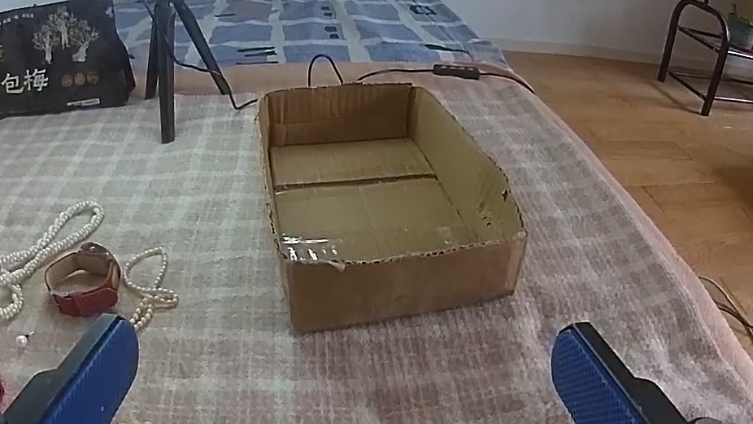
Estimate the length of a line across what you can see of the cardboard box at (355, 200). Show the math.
Physical size ~ 19.3 cm
Opposite edges: (271, 216), (504, 174)
Size in pixels = sqrt((504 - 271)**2 + (216 - 174)**2) = 237 px
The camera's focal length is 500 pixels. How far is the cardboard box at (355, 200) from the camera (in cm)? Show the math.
Depth = focal length * physical size / size in pixels = 500 * 19.3 / 237 = 40.7 cm
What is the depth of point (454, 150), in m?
0.447
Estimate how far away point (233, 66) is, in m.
0.787
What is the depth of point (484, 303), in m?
0.341
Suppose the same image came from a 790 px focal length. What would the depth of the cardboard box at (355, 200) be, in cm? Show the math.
Depth = focal length * physical size / size in pixels = 790 * 19.3 / 237 = 64.3 cm
